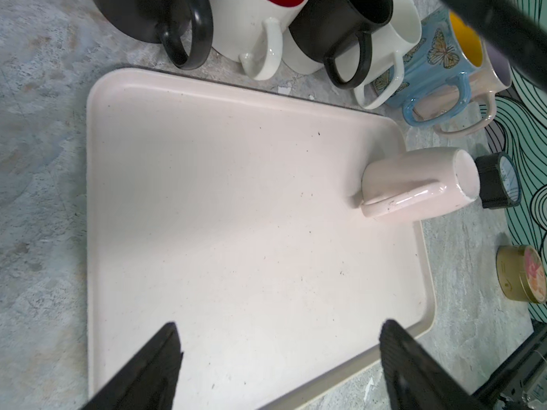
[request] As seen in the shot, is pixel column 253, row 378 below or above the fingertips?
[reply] Below.
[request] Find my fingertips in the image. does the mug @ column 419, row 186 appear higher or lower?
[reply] Higher.
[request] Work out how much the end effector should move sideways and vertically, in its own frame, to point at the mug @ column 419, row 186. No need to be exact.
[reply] 15 centimeters right, 4 centimeters down.
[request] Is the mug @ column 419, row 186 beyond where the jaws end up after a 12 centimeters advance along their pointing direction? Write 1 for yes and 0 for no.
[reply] 1
